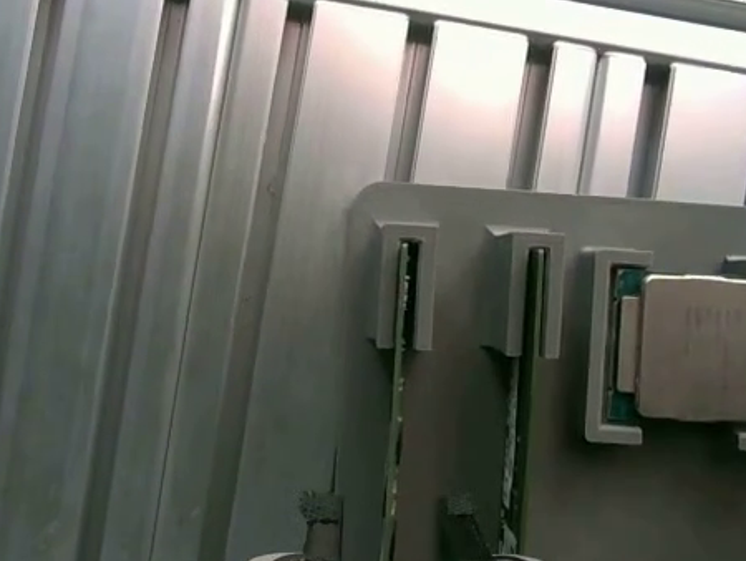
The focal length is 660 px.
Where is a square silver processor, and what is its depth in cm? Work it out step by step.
Pixel: (700, 370)
Edge pixels: (699, 421), (704, 276)
Span in pixels = sqrt((704 - 699)**2 + (421 - 276)**2) = 145 px
True span ~ 4.3 cm
Depth = focal length * true span / span in pixels = 660 * 4.3 / 145 = 19.6 cm
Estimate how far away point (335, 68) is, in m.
0.21
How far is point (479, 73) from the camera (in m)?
0.21
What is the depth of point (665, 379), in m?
0.19
